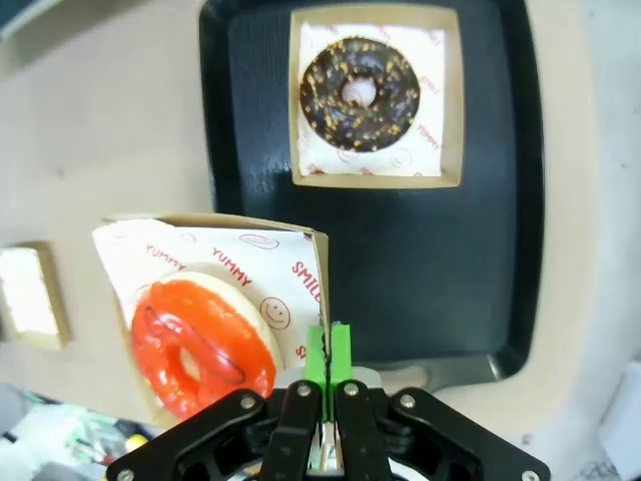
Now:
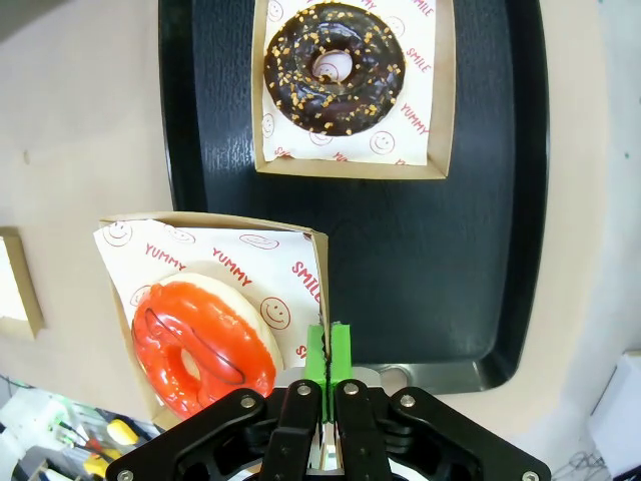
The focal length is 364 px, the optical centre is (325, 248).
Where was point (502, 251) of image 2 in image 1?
[508, 251]
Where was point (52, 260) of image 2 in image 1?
[85, 272]
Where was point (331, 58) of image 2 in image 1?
[357, 86]
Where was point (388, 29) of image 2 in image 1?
[404, 60]
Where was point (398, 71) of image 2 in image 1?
[414, 96]
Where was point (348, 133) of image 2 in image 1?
[373, 150]
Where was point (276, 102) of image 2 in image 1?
[311, 124]
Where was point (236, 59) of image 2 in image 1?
[271, 86]
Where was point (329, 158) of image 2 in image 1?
[355, 173]
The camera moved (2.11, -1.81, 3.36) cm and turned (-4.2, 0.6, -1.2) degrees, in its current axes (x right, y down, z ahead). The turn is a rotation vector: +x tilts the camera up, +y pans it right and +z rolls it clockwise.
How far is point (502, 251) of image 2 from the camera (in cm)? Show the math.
In image 1: (508, 251)
Lens distortion: too large to triangulate
Depth ~ 27.5 cm
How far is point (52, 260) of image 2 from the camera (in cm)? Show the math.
In image 1: (85, 272)
Lens distortion: too large to triangulate
Depth ~ 33.7 cm
